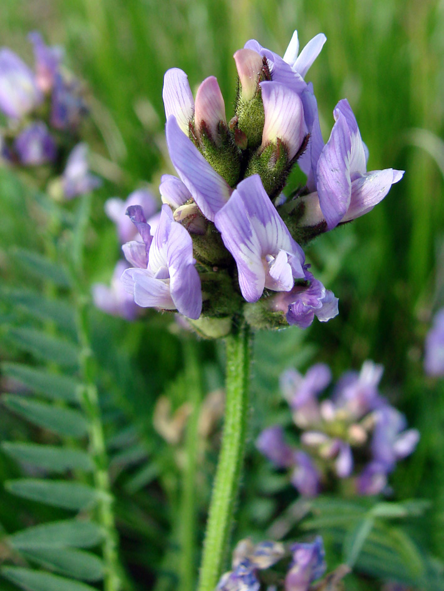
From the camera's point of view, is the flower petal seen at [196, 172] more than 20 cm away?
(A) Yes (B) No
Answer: B
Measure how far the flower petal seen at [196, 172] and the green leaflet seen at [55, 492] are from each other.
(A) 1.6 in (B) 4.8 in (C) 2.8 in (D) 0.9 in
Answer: C
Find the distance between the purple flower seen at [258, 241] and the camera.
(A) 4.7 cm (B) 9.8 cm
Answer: B
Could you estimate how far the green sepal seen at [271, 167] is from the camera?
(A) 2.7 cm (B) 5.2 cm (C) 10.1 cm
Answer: C
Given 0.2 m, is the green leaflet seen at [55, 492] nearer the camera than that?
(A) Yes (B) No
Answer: A
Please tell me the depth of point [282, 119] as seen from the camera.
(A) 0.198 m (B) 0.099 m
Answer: B
